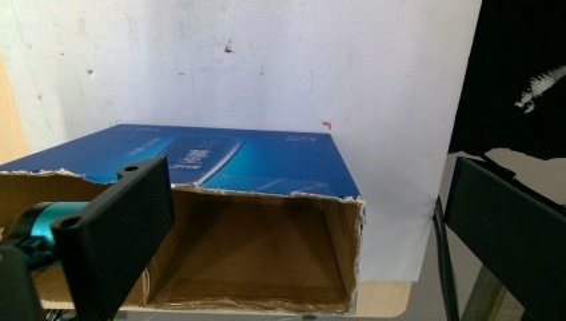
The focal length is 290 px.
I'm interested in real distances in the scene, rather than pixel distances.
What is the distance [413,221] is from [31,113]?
0.48 meters

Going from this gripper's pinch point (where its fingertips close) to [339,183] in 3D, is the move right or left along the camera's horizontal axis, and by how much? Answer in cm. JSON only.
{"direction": "right", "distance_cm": 2.9}

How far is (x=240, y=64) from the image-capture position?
31.4 centimetres

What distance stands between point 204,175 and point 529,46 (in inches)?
16.92

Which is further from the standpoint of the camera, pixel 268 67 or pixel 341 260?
pixel 268 67

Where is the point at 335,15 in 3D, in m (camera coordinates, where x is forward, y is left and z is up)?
(0.298, -0.054, 0.150)

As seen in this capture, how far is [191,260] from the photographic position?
0.26 m

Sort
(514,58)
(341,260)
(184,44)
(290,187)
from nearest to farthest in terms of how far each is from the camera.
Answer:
1. (290,187)
2. (341,260)
3. (184,44)
4. (514,58)

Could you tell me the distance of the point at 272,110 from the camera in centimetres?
33.0

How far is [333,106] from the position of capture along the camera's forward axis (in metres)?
0.33

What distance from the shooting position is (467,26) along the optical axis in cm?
30.0

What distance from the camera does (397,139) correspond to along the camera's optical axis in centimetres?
34.1

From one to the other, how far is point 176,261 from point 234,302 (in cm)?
7.2

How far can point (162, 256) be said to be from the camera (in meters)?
0.24

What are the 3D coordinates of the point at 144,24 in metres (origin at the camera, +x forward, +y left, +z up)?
(0.301, 0.145, 0.142)

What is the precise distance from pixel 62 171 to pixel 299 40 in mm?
241

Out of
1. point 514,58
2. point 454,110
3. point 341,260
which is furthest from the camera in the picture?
point 514,58

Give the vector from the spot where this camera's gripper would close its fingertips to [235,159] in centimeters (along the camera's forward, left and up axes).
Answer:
(12.0, 4.8, 0.8)

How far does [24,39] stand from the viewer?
307mm

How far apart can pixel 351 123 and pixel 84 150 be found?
10.38 inches

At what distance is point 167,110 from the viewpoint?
0.33 metres

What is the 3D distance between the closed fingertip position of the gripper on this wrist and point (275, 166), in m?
0.11

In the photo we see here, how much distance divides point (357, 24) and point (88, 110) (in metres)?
0.31

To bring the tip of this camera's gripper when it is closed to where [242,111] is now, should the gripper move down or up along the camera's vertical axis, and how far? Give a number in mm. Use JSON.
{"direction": "up", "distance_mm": 63}

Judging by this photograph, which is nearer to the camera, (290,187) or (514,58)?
(290,187)

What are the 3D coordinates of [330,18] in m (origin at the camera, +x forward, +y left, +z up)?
(0.299, -0.049, 0.147)
